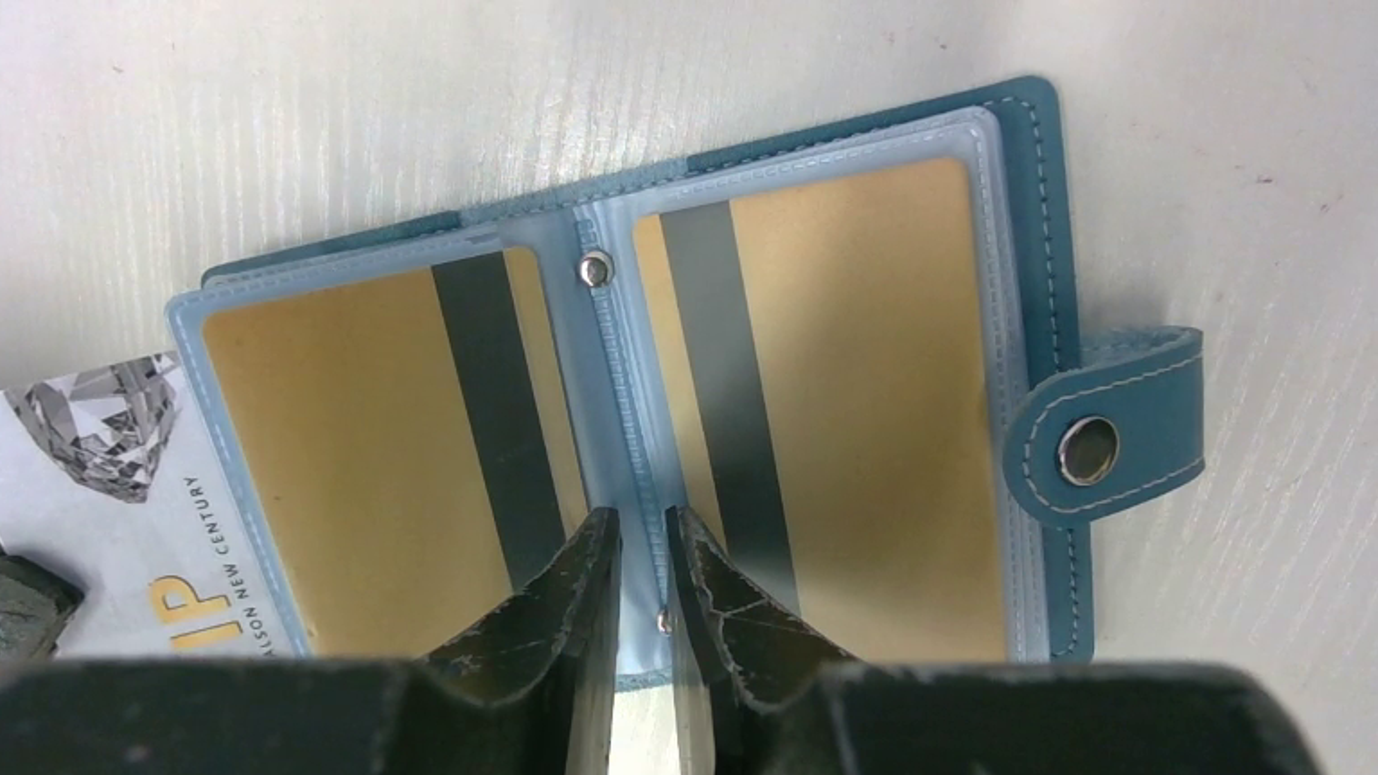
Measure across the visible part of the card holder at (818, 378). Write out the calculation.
Real span ~ 16.7 cm
Opposite edges: (259, 553), (1197, 335)
Span in the image = sqrt((1197 - 259)**2 + (553 - 335)**2) = 963 px
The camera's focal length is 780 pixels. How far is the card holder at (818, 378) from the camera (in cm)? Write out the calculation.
Distance = focal length * real span / span in the image = 780 * 16.7 / 963 = 13.5 cm
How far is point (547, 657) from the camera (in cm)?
7.9
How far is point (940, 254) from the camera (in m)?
0.12
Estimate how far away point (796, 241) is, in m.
0.13
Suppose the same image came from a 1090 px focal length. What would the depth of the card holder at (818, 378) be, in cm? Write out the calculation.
Distance = focal length * real span / span in the image = 1090 * 16.7 / 963 = 18.9 cm
